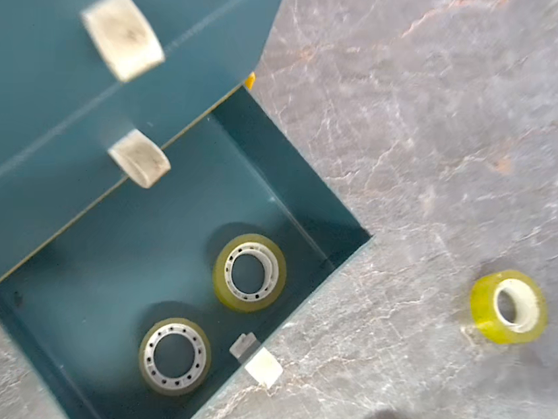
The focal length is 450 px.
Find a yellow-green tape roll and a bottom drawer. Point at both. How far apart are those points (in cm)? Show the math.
Yellow-green tape roll: pixel (508, 302), depth ~ 32.8 cm
Bottom drawer: pixel (121, 274), depth ~ 28.8 cm
Gap across the image ~ 27.7 cm
Depth gap = 32.8 - 28.8 = 4.0 cm
Straight-line distance = sqrt(gap across the image**2 + depth gap**2) = sqrt(27.7**2 + 4.0**2) = 28.0 cm
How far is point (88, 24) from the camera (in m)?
0.117
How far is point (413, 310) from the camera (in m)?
0.318
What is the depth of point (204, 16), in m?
0.161
